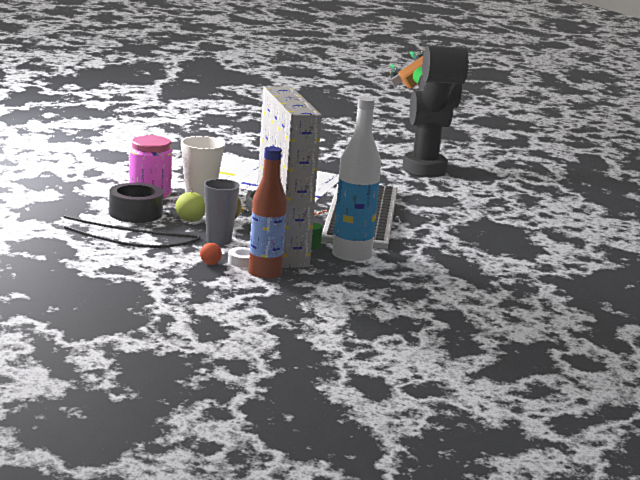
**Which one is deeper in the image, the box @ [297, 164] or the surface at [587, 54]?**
the surface at [587, 54]

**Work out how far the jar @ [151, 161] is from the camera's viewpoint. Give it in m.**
approx. 2.48 m

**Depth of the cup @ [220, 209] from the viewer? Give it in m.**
approx. 2.27 m

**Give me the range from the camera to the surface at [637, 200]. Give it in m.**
approx. 2.77 m

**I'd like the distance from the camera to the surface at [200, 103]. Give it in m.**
approx. 3.28 m

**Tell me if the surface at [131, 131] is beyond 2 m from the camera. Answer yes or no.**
yes

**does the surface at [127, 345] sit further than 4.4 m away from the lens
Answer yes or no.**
no

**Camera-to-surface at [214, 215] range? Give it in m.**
approx. 2.28 m

